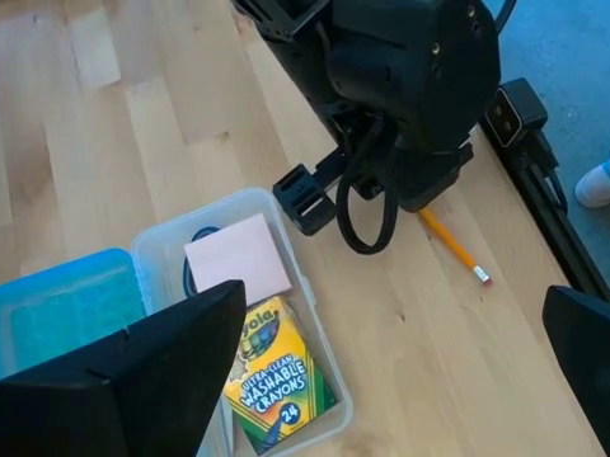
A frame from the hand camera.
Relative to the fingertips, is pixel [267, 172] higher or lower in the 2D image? Pixel [267, 172] is higher in the 2D image.
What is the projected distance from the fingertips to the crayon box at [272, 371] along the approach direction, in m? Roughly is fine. Looks like 0.16 meters.
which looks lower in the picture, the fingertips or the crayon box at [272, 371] In the picture, the crayon box at [272, 371] appears lower than the fingertips.
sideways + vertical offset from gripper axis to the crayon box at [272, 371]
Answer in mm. Shift 77 millimeters to the left and 154 millimeters down.
